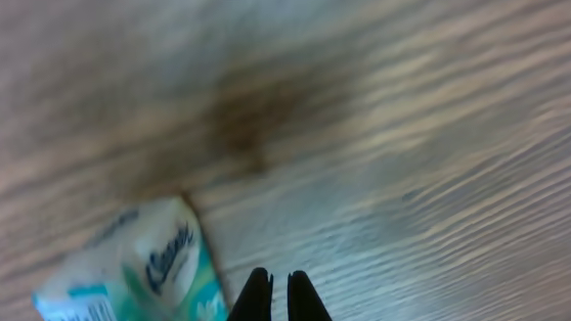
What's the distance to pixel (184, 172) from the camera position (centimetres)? 12.2 cm
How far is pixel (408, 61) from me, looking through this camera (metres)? 0.116 m
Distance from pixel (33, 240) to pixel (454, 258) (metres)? 0.170 m
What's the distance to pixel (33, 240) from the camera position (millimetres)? 126 mm
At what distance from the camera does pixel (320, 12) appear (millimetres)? 110 mm
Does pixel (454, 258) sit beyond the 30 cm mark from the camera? no
